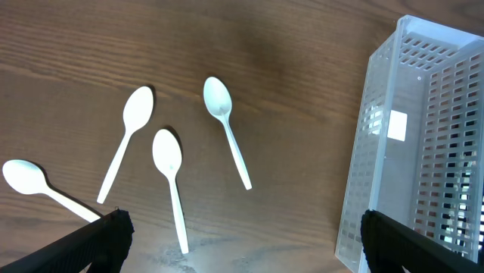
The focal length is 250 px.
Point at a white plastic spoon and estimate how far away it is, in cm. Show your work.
Location: (138, 107)
Opposite edges: (98, 202), (147, 87)
Apparent size = sqrt((147 - 98)**2 + (202 - 87)**2) = 125 px
Real size ~ 17.1 cm
Depth = focal length * real size / apparent size = 250 * 17.1 / 125 = 34.2 cm
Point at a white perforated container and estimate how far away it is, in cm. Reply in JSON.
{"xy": [416, 174], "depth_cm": 37.3}
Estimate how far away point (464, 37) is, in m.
0.319
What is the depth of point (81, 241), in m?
0.069
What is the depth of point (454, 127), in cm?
33.2
